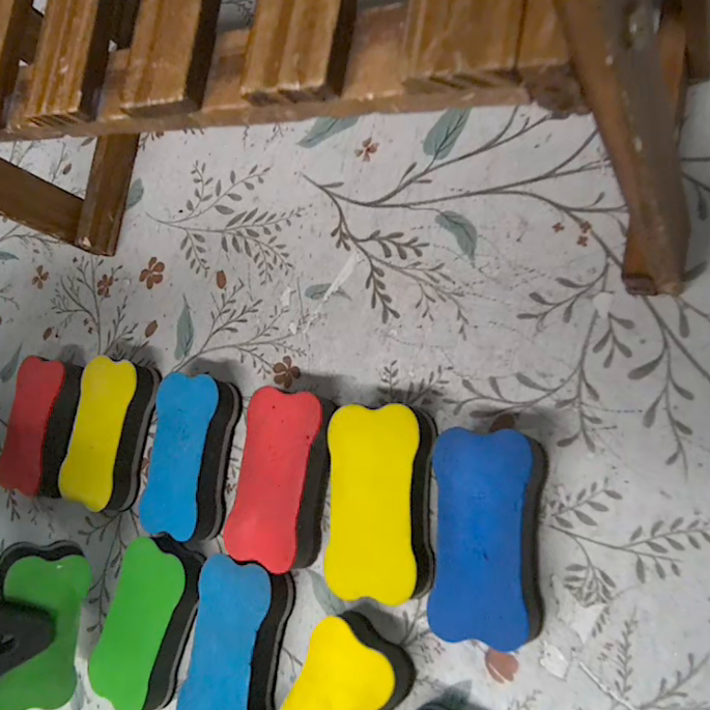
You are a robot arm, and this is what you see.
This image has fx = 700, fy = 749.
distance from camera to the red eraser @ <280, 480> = 0.294 metres.
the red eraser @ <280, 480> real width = 0.039 metres.
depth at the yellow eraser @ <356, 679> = 0.262 metres.
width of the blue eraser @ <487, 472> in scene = 0.033 metres.
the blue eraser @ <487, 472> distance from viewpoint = 0.249 metres.
